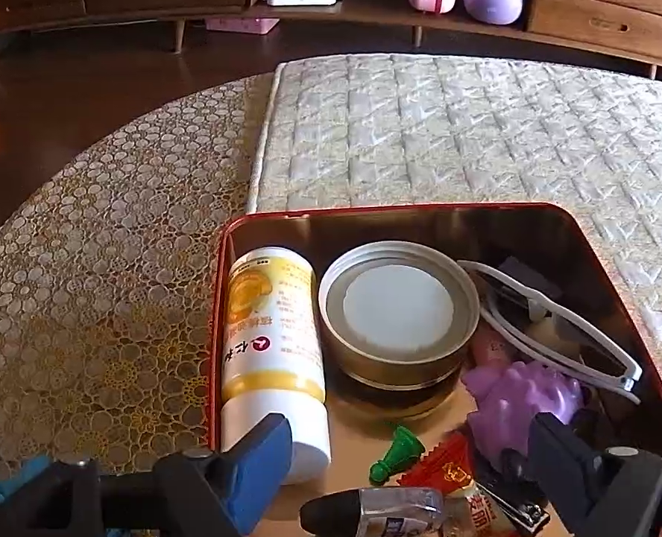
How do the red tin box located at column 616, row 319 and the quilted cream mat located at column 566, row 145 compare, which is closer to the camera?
the red tin box
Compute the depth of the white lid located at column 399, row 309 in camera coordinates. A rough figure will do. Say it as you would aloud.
twenty-six centimetres
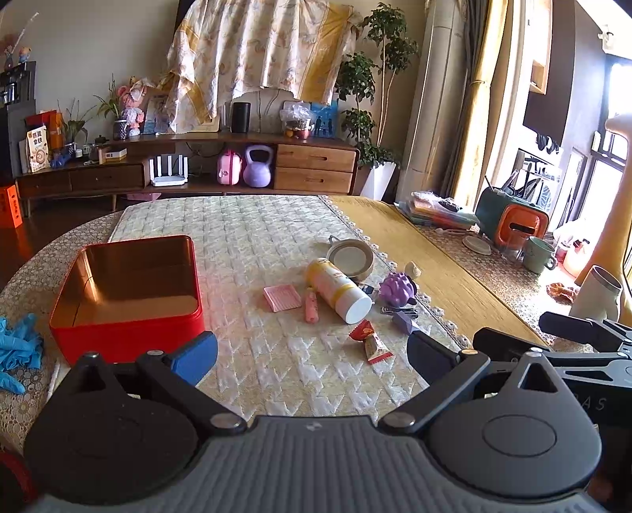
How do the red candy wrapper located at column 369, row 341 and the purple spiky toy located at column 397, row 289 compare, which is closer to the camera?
the red candy wrapper
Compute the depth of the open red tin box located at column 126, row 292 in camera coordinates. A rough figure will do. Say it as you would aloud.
thirty-seven centimetres
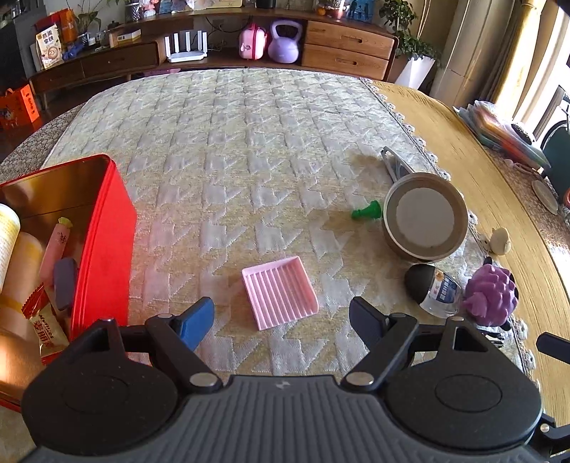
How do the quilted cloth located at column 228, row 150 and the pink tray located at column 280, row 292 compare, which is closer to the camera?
the pink tray
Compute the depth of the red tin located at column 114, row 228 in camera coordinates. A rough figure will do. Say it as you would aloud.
sixteen centimetres
